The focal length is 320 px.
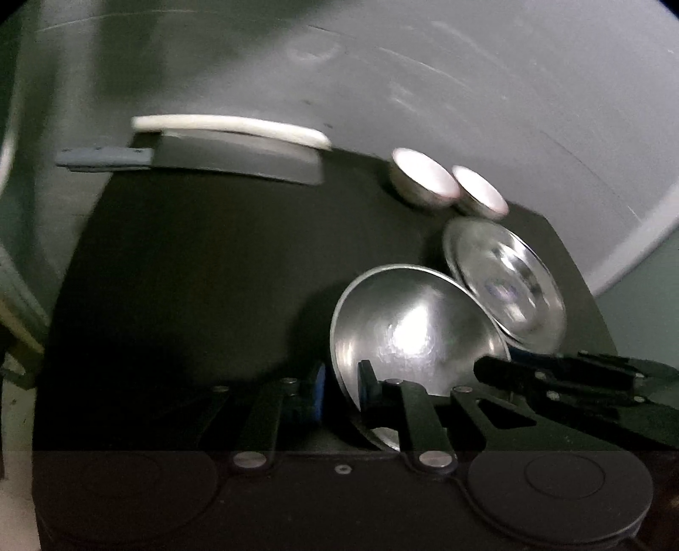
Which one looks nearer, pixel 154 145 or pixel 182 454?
pixel 182 454

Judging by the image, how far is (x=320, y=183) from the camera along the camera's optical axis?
31.8cm

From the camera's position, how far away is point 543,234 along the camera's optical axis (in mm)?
494

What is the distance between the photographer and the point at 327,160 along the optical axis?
0.352m

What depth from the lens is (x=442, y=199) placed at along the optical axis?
13.07 inches

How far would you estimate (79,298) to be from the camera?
158 millimetres

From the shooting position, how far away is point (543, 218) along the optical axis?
550 millimetres

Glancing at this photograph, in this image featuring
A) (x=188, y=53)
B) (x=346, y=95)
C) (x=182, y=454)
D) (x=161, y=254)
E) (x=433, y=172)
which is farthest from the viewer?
(x=433, y=172)

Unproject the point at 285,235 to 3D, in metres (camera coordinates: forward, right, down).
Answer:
(0.257, -0.046, -0.046)

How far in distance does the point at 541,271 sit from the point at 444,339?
217 millimetres

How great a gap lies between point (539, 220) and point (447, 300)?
458 millimetres

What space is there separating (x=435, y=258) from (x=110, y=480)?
12.41 inches

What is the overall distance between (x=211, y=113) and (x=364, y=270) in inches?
9.89

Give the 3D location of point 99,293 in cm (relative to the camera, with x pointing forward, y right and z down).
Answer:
(16.7, -16.1, 0.2)

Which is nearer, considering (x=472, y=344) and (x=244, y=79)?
(x=472, y=344)

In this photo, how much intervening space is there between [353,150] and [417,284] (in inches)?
9.74

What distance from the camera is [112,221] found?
201mm

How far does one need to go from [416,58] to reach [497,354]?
0.322 metres

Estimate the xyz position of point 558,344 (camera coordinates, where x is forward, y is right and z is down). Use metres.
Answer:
(0.269, 0.225, 0.056)

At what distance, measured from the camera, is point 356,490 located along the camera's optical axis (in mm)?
50

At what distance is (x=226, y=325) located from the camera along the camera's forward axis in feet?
0.635

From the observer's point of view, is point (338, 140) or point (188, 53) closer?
point (188, 53)

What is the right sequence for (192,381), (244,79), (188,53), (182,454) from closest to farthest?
(182,454) < (192,381) < (188,53) < (244,79)
